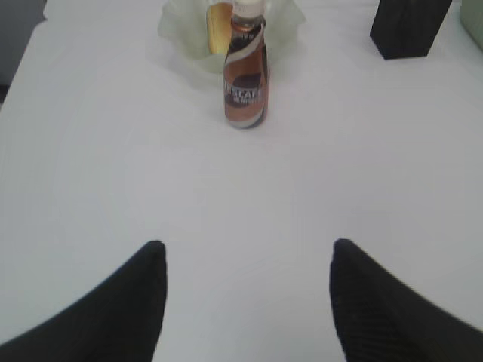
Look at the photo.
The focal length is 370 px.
The gripper is lined up with the coffee bottle located at column 245, row 82 once it moves 0.0 centimetres to the left and 1.3 centimetres up.
